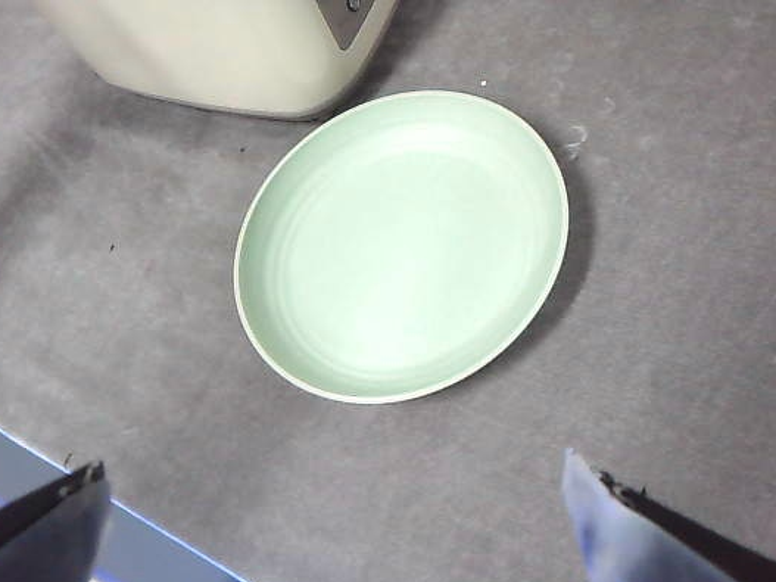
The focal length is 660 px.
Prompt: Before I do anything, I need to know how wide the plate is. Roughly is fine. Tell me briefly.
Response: My estimate is 197mm.

